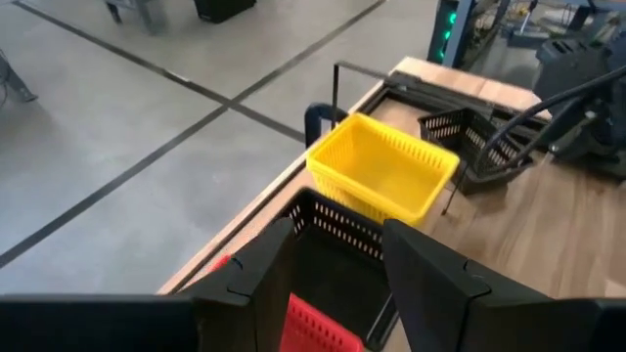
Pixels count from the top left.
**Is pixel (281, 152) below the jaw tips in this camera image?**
No.

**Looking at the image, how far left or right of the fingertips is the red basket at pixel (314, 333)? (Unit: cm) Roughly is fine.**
Left: 1 cm.

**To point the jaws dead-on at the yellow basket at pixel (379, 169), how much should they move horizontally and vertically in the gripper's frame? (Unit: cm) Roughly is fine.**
Right: 8 cm, down: 9 cm.

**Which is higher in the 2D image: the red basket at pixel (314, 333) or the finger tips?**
The finger tips.

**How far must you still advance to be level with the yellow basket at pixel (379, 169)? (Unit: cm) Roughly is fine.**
35 cm.

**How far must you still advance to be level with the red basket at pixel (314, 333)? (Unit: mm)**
141 mm.

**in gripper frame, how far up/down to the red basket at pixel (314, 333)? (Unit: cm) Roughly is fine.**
Down: 19 cm.

